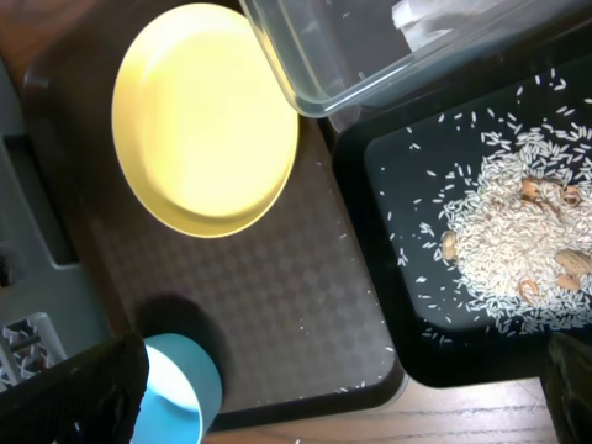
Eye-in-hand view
(1) If the photo were mistakenly rotated 180 degrees and then flipped left-to-right, which side of centre would the rice at (540, 234) be on, right or left?
1: right
2: left
Solution: 1
(2) From the middle of the image, which direction, right or left, should a sideways sweep go so that it reaches the border having never met the rice at (540, 234)?
1: left
2: right
Solution: 1
